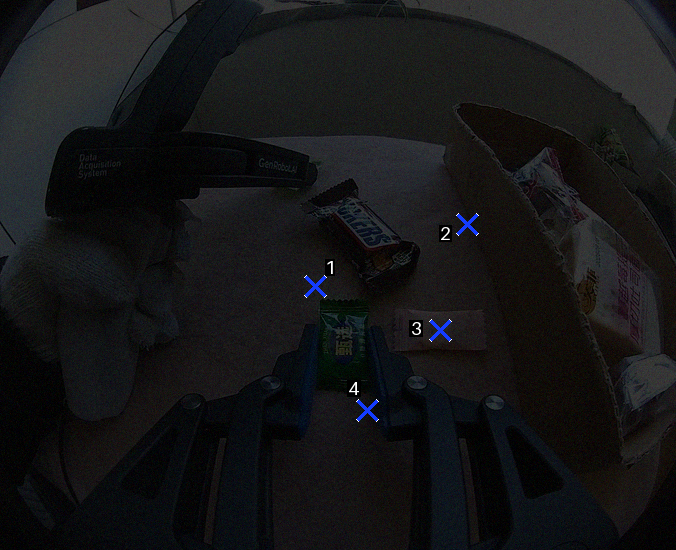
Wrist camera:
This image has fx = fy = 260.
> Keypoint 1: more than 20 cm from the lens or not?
No
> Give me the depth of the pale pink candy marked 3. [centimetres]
The estimated depth of the pale pink candy marked 3 from the camera is 12.1 cm.
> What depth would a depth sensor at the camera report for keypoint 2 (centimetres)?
The camera depth at keypoint 2 is 17.0 cm.
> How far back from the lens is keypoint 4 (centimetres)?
The camera is separated from keypoint 4 by 10.3 cm.
